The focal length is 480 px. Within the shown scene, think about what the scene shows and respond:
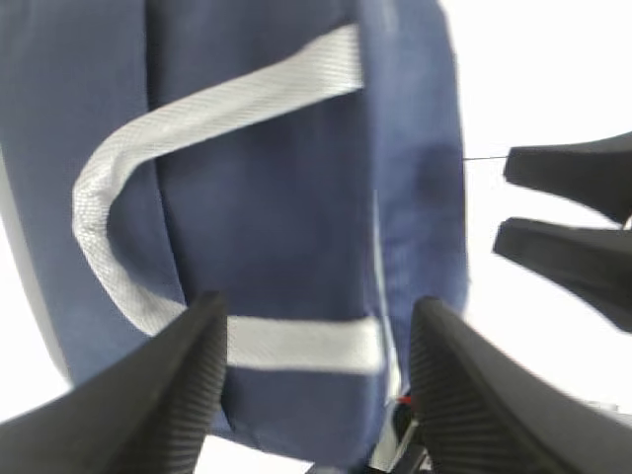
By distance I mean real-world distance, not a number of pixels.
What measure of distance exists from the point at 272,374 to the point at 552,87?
68.1cm

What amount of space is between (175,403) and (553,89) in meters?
0.763

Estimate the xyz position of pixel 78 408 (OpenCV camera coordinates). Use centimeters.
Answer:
(-3.3, 2.6, 6.8)

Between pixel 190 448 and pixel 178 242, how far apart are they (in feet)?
0.384

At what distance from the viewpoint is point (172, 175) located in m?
0.192

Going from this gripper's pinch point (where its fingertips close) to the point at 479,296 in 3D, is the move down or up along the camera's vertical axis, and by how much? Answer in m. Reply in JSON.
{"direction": "down", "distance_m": 0.099}

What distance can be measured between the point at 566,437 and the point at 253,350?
138 millimetres

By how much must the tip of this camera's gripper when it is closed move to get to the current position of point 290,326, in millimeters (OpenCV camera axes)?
(-12, 8, 60)

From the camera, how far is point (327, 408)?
0.187 metres

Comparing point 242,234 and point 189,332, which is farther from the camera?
point 242,234

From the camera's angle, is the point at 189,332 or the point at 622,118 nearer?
the point at 189,332

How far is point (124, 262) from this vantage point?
0.693 feet

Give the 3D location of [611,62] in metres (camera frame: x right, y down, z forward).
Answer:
(0.403, -0.215, 0.668)

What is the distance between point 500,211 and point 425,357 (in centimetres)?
73.4

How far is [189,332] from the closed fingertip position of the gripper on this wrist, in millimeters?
39

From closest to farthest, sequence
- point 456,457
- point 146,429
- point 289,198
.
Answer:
point 146,429, point 456,457, point 289,198

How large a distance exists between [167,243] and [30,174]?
10.2 cm

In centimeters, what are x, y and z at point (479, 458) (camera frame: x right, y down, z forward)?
(2.6, 3.8, 7.8)

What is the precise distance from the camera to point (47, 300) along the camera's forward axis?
268 millimetres

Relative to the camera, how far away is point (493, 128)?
76.8 centimetres

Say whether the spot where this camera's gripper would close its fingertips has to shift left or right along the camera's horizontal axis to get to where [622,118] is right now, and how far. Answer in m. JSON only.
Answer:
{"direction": "right", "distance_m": 0.418}

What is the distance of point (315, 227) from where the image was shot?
16.8 cm

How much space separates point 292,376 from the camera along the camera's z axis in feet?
0.619

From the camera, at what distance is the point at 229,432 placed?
0.717 feet

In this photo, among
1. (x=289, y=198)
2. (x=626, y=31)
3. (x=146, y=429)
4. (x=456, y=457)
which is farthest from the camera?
(x=626, y=31)

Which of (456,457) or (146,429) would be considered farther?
(456,457)

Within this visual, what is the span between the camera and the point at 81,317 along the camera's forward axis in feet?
0.841
